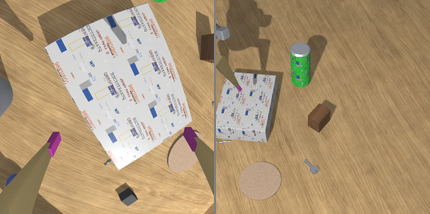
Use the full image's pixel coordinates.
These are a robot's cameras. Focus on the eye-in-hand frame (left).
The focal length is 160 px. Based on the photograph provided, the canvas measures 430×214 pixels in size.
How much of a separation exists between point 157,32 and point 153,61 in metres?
0.038

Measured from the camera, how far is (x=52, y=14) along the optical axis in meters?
0.184

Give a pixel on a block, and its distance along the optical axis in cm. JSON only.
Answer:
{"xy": [128, 197], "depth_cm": 26.2}

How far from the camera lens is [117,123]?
0.605 ft

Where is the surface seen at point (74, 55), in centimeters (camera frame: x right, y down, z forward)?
(-3.5, -5.4, 15.6)

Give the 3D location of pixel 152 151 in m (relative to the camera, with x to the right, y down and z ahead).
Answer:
(0.083, 0.083, 0.271)

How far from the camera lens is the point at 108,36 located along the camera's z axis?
6.22 inches

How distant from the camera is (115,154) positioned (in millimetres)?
194

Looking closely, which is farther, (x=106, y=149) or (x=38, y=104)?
(x=38, y=104)

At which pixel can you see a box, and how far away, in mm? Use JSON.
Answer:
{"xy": [123, 82], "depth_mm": 174}

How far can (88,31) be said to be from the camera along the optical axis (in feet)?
0.499

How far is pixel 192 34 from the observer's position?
234 millimetres

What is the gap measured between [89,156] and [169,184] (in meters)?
0.208

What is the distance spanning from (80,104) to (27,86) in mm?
93

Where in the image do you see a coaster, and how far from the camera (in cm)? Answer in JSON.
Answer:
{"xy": [181, 155], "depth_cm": 28.8}

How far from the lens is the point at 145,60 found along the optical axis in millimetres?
173

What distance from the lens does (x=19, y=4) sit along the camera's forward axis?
0.551ft

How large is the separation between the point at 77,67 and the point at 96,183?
209mm
